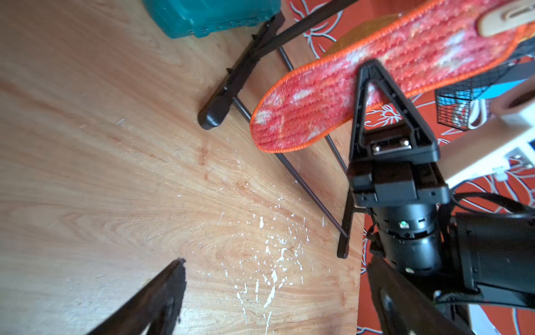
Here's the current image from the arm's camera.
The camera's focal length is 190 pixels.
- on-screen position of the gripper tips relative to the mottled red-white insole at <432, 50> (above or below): below
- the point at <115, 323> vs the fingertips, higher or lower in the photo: lower
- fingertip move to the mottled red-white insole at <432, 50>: right 13 cm, then up 9 cm, then forward 11 cm
